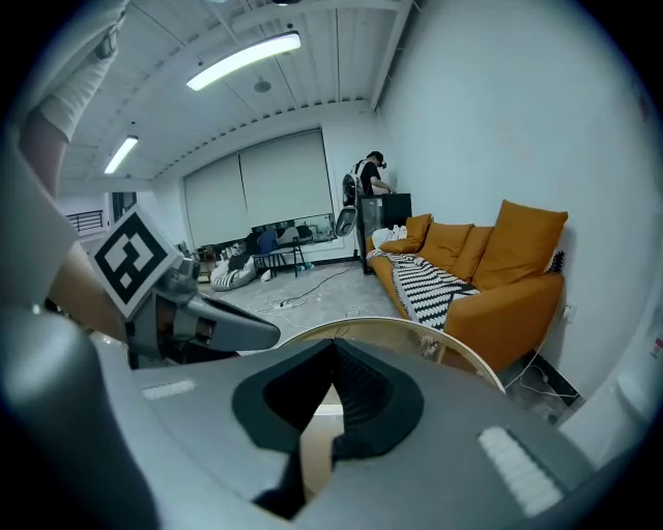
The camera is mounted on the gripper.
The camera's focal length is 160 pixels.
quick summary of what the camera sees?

A gripper in front of a round gold-rimmed table, in a white-walled room with an orange sofa and someone in a cap standing at the back.

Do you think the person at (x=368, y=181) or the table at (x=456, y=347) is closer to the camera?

The table.

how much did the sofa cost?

can't tell from a photo

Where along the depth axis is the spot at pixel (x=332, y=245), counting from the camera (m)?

About 2.73 m.

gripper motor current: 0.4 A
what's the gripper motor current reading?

0.4 A

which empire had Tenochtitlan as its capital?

the Aztec Empire

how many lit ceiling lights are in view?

two

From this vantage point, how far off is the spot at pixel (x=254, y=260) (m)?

About 2.61 m.

